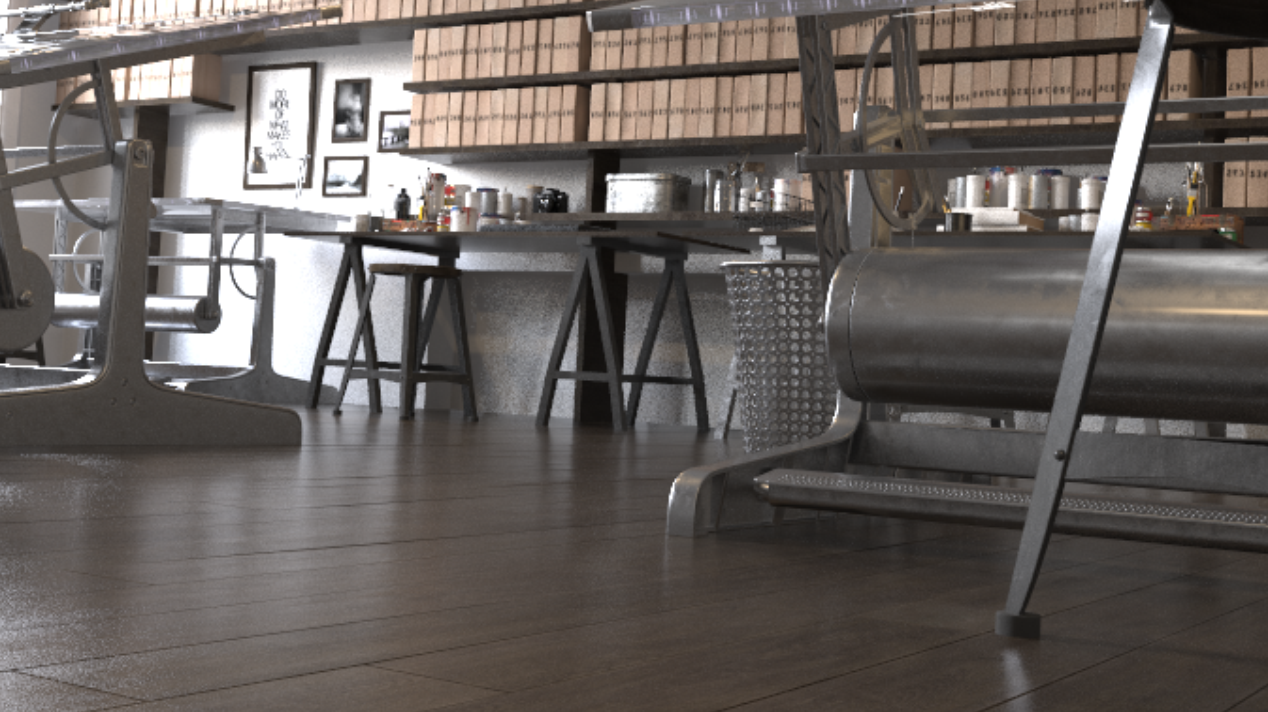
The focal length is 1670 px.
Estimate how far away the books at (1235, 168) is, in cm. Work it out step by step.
Edge pixels: (1236, 137), (1234, 208)
Physical size ≈ 22.1 cm
Size in the image = sqrt((1236 - 1234)^2 + (208 - 137)^2) = 71 px
Depth = focal length * physical size / size in the image = 1670 * 22.1 / 71 = 519.8 cm
